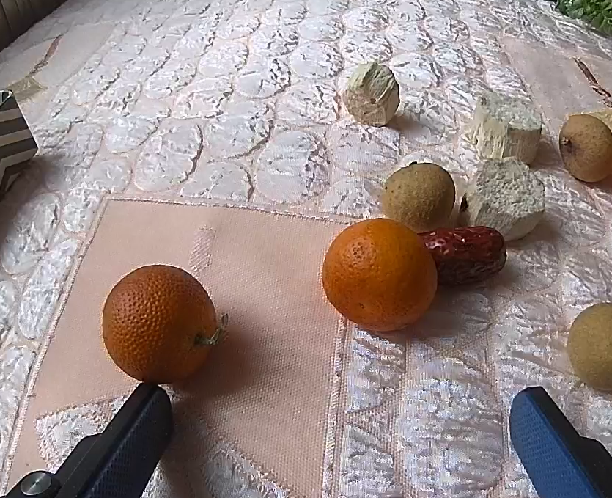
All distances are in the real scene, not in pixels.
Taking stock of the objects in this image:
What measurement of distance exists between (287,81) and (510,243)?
5.46 inches

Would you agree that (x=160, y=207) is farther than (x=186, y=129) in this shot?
No

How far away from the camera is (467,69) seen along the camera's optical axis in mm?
226

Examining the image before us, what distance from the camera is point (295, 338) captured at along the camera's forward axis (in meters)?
0.127

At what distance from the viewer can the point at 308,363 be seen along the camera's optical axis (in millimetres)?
122

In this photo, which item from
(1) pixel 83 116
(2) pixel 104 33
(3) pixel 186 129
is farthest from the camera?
(2) pixel 104 33

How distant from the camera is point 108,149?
19.5 centimetres

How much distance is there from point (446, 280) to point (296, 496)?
75 mm

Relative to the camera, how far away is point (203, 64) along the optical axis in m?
0.243

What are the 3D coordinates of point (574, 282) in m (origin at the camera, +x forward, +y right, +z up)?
(0.133, 0.090, -0.010)

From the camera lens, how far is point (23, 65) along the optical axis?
29.2 cm

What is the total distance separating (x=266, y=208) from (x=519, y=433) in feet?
0.362

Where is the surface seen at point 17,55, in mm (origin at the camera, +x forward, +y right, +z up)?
(312, -257, 173)

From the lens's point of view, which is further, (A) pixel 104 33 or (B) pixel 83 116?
(A) pixel 104 33

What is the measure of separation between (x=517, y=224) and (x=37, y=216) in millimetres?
188

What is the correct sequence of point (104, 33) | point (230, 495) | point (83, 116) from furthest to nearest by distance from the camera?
point (104, 33) → point (83, 116) → point (230, 495)

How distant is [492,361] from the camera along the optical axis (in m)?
0.119

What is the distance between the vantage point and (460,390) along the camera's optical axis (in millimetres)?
113

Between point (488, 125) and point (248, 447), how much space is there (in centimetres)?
14.7

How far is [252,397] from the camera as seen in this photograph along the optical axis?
0.382ft

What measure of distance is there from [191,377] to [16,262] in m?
0.096

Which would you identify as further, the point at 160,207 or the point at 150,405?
the point at 160,207

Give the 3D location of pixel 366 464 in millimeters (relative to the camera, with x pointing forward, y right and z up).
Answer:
(103, 14, -54)
